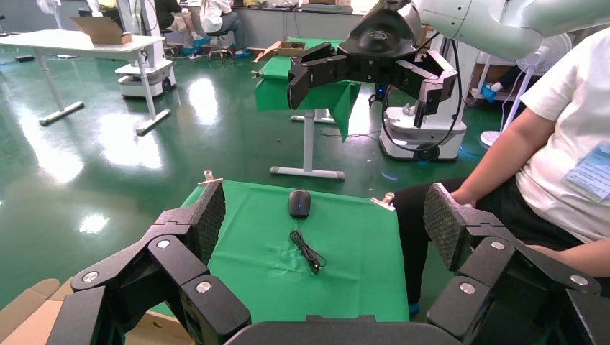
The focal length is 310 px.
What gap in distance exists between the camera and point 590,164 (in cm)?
54.3

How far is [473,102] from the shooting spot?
10.130ft

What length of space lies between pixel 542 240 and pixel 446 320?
726 millimetres

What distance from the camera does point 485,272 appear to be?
9.0 cm

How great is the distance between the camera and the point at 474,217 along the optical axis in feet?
0.401

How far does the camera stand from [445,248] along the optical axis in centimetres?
13.1

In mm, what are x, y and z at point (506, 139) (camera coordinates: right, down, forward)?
(454, -73, 686)

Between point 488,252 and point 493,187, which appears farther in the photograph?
point 493,187

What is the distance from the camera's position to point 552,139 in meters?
0.620

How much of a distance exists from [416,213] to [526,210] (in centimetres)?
21.9

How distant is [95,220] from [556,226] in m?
1.900

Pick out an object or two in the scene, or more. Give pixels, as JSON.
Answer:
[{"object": "mouse", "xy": [299, 203]}]

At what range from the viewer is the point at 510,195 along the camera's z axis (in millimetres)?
687

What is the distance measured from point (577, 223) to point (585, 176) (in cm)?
9.1

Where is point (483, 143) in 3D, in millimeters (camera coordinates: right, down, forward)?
(1431, -225, 2425)

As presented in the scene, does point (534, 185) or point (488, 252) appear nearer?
point (488, 252)

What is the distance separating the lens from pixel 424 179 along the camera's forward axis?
2055 mm
